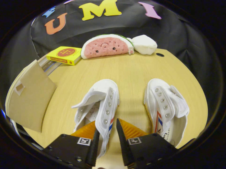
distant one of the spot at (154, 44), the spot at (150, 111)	the spot at (154, 44)
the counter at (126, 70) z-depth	303mm
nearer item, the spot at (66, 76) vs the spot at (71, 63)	the spot at (66, 76)
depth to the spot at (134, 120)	152mm
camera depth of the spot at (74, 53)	418mm
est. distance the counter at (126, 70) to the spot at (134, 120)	220mm
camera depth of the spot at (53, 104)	206mm
